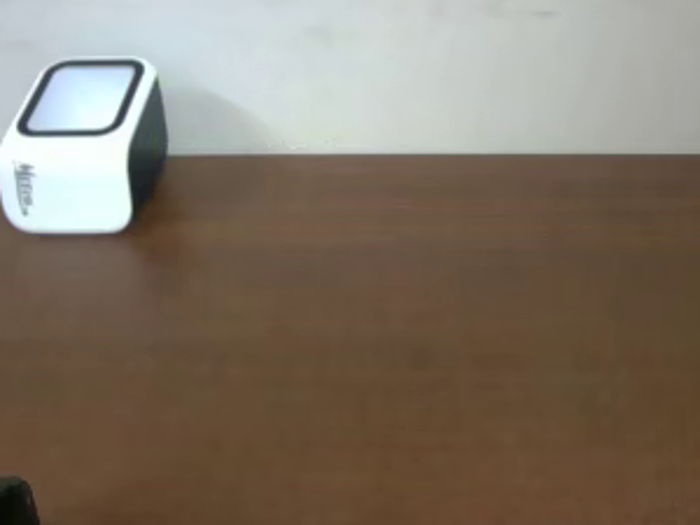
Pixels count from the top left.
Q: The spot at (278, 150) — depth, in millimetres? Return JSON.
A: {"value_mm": 641}
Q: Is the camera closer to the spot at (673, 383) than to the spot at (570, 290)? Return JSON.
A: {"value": true}
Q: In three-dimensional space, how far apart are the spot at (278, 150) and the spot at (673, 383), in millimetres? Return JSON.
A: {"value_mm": 385}
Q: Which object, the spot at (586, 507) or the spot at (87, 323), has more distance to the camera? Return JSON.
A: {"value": "spot at (87, 323)"}
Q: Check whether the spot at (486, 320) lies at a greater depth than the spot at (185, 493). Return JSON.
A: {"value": true}
